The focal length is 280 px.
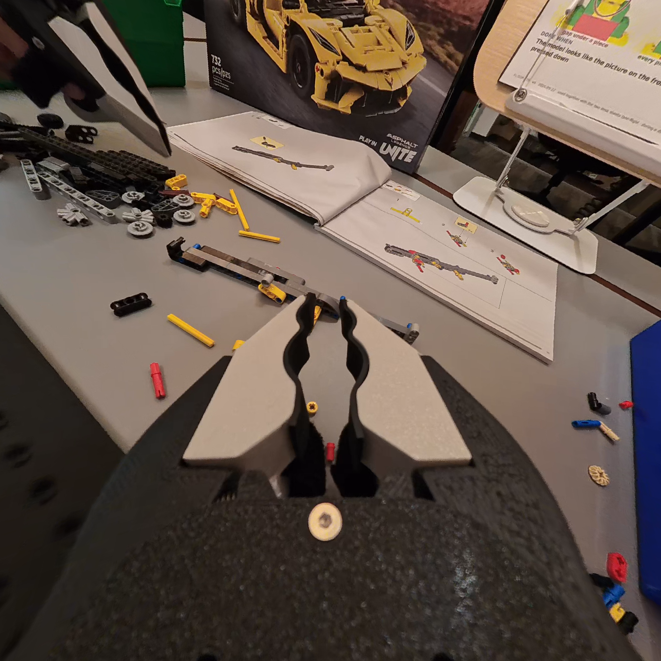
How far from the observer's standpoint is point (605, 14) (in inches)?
10.93

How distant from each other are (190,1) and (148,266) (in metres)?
1.162

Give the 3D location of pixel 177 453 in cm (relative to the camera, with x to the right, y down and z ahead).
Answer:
(-3.6, 2.9, 6.5)

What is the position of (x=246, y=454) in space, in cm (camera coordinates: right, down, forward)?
(-1.9, 2.9, 6.4)

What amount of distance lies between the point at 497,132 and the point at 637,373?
4.070m

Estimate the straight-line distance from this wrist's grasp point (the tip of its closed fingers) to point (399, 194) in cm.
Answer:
31.2

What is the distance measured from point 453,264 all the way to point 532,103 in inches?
7.59

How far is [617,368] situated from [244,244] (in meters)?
0.392

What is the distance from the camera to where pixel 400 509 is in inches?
2.01

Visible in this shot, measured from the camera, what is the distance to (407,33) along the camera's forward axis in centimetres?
34.7

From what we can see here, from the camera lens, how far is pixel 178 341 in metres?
0.193

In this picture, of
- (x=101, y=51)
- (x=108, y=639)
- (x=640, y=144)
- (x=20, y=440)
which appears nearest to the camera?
(x=108, y=639)

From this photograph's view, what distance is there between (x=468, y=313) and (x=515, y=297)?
8.1 centimetres

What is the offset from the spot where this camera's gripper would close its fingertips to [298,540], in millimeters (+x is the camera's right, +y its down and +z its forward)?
(-5, 51, -105)

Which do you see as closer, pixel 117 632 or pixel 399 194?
pixel 117 632

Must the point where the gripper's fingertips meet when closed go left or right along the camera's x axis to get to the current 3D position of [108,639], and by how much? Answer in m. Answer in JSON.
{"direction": "left", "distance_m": 0.029}

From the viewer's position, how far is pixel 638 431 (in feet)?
0.757

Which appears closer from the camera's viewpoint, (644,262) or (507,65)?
(507,65)

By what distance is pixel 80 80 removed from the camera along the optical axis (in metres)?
0.206

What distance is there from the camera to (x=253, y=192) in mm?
323

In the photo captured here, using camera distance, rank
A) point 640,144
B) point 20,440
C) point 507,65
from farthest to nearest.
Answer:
point 507,65
point 640,144
point 20,440

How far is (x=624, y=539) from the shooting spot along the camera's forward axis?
0.589 feet

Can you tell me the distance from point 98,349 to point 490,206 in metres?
0.528

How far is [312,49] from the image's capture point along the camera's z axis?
1.286 feet

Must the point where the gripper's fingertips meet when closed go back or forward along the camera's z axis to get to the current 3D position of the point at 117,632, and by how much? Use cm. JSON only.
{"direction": "back", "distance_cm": 11.4}

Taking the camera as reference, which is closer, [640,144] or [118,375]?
[118,375]

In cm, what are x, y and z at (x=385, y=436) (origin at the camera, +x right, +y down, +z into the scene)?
(1.3, 2.6, 6.8)
